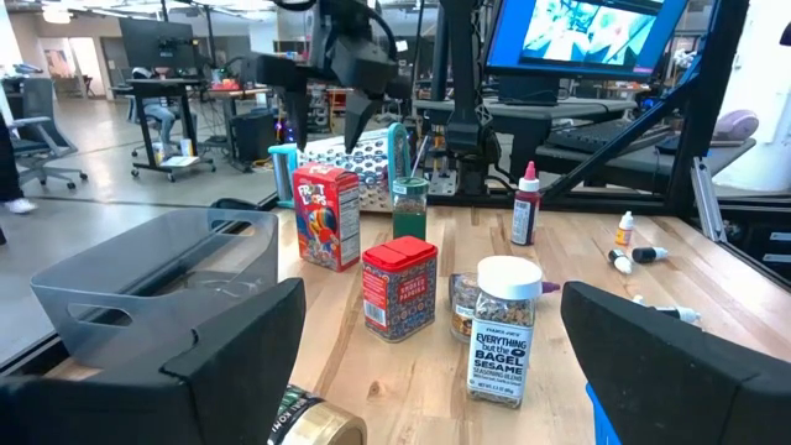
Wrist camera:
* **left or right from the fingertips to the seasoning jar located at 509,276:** Right.
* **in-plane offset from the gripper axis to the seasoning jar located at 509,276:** Right 72 millimeters / down 82 millimeters.
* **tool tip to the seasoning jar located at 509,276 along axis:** 173 millimeters.
